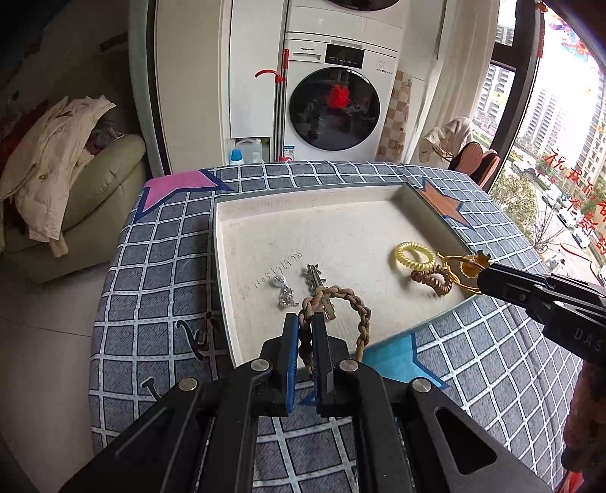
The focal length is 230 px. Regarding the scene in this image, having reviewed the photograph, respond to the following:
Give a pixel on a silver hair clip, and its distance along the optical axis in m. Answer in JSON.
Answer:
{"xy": [316, 279], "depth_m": 0.230}

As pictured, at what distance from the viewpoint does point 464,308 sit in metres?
0.23

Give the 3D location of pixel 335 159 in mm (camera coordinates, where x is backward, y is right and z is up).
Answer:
(-1276, 173, 588)

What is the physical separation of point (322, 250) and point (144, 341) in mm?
217

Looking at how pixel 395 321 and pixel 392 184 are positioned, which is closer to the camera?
pixel 395 321

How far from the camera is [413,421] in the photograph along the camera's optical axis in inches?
2.09

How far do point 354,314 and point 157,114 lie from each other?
1.01 meters

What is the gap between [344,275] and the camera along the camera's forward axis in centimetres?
24.8

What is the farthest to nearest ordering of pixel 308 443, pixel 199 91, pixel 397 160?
pixel 397 160 → pixel 199 91 → pixel 308 443

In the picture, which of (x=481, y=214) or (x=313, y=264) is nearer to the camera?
(x=313, y=264)

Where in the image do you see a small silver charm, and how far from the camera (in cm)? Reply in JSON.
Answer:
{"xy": [286, 298], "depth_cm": 21.8}

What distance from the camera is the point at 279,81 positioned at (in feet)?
2.44

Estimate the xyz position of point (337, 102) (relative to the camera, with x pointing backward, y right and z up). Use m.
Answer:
(-1.006, 0.164, 0.813)

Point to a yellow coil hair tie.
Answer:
[414,256]

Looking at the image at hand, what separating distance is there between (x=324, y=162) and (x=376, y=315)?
1.023 ft

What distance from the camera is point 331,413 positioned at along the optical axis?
0.07 metres

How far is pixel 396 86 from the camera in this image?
3.261ft

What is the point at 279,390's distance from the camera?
0.07 meters

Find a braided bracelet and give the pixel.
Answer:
(333,303)

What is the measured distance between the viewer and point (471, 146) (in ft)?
2.29

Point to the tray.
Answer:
[224, 266]

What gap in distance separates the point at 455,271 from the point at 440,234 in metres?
0.06

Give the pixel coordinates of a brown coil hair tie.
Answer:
[434, 280]
